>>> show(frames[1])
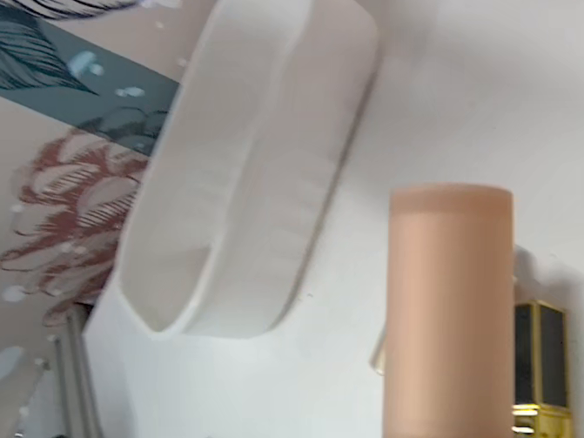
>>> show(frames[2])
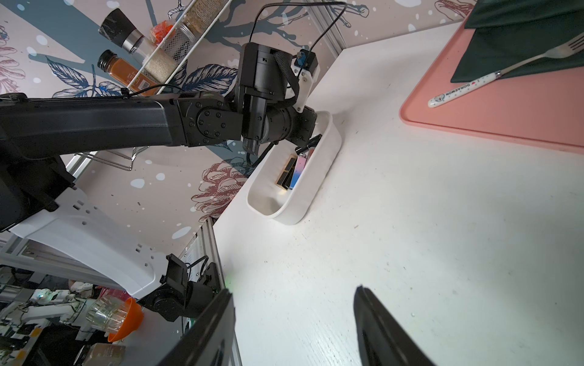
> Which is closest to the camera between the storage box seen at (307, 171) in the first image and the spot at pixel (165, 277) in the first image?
storage box seen at (307, 171) in the first image
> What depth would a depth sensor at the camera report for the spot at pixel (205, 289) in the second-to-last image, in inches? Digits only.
13.8
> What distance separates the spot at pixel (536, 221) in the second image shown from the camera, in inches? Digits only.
7.8
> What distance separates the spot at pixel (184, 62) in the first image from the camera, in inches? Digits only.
27.9
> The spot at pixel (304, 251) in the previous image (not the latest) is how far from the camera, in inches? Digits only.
15.2
